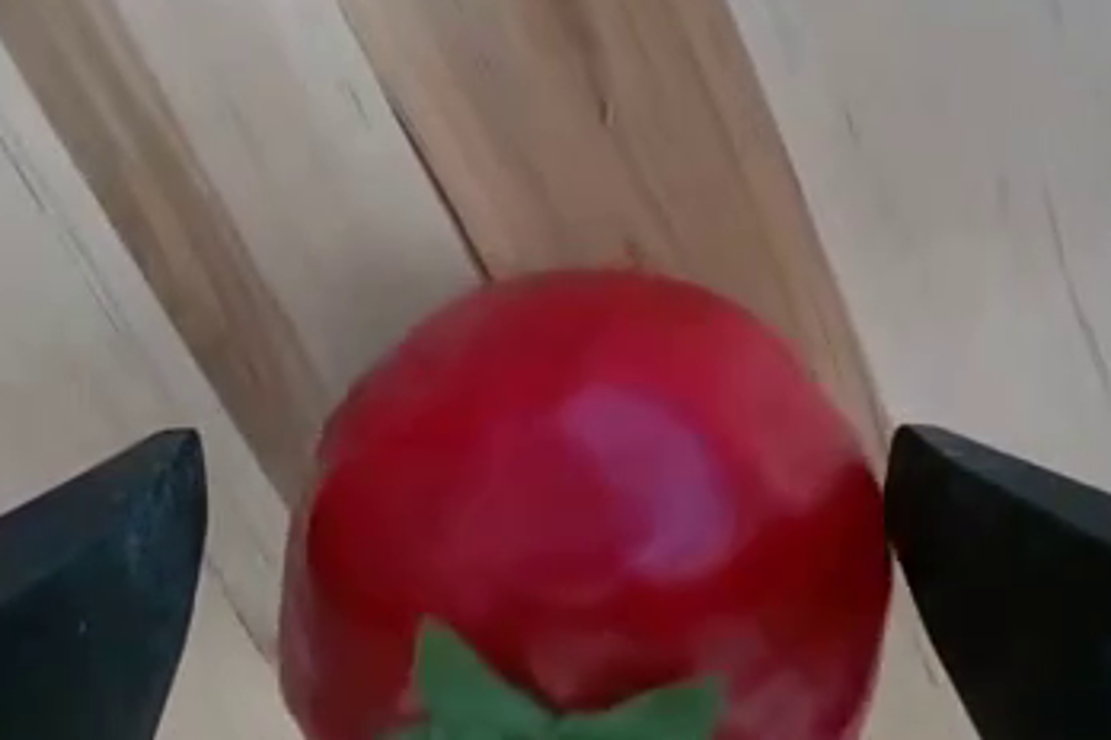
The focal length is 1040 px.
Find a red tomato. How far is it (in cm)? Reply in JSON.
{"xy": [595, 499], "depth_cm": 9.1}
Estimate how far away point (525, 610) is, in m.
0.090
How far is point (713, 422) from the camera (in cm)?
9.6
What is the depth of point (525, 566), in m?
0.090
